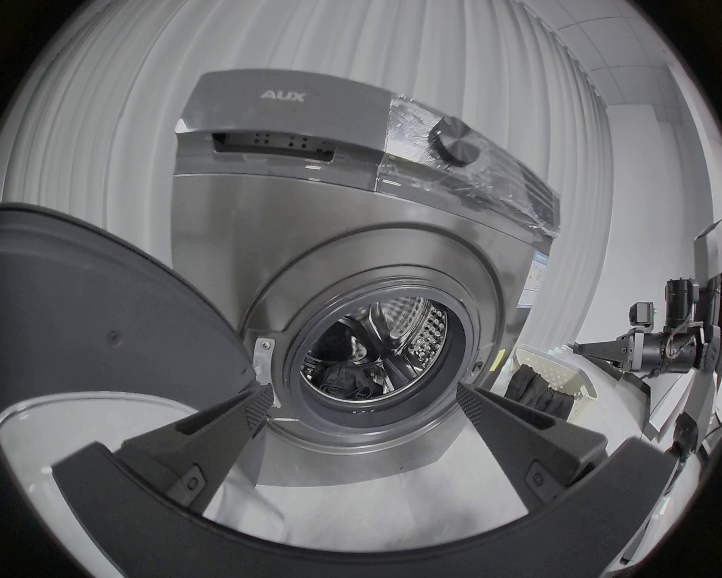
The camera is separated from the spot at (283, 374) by 24.3 cm.
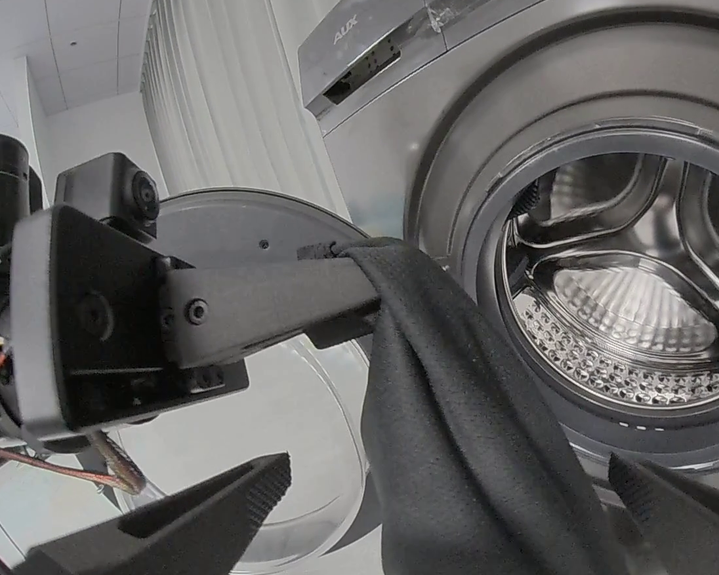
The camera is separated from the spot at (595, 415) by 31.5 cm.
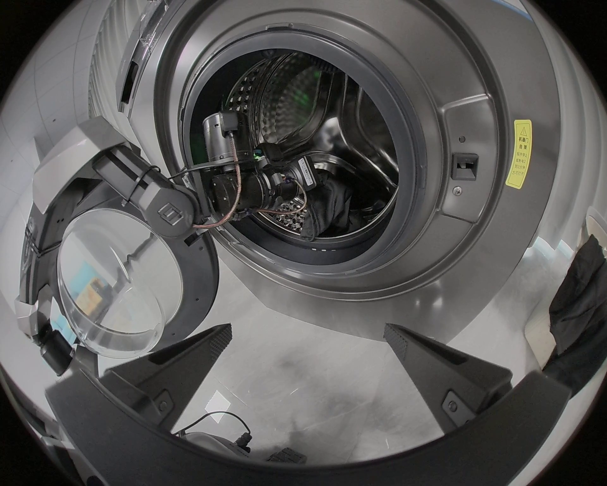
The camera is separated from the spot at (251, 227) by 32.4 cm.
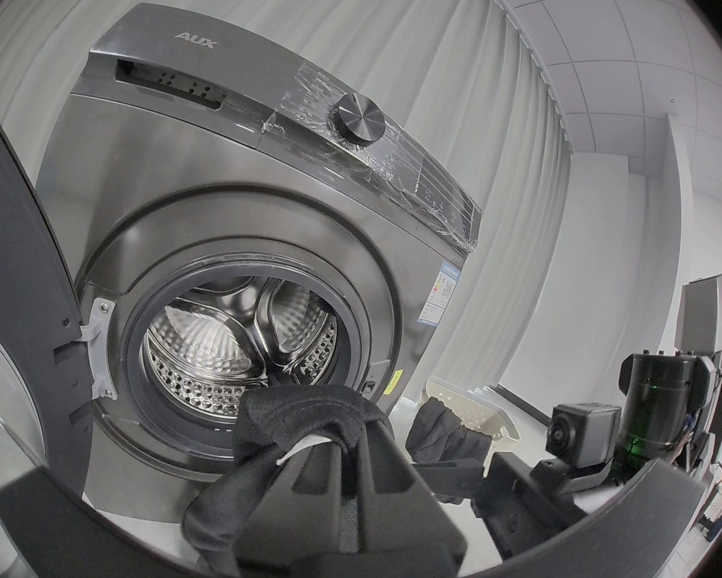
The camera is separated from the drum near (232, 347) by 50.7 cm.
